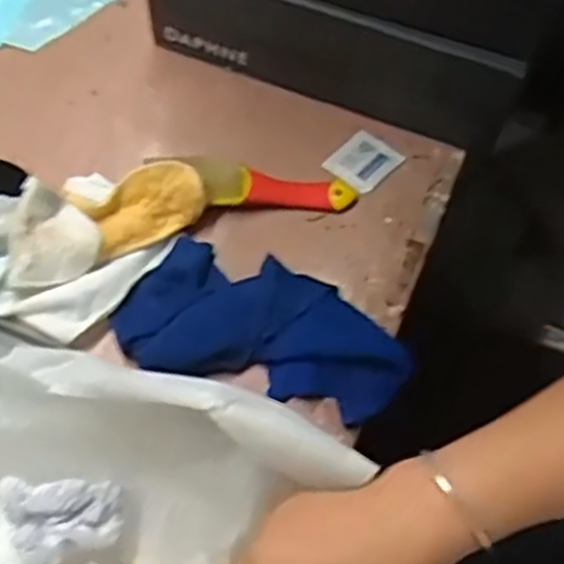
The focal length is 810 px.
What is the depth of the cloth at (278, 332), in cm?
55.5
